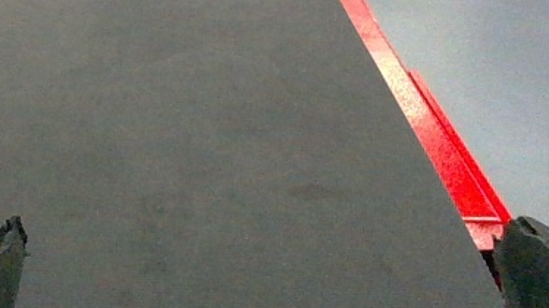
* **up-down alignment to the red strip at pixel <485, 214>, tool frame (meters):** down 0.22
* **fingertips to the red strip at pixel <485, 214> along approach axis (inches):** 10
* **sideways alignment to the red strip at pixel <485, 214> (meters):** right 0.19
